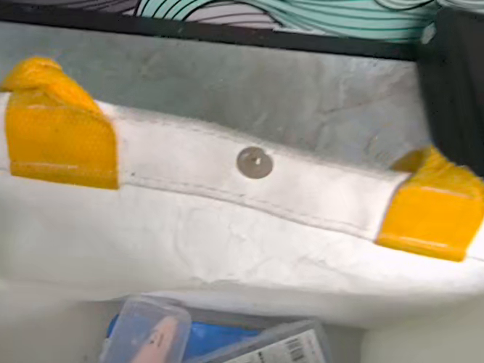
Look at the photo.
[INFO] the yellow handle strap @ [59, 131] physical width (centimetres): 3.4
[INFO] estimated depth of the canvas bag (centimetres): 18.7
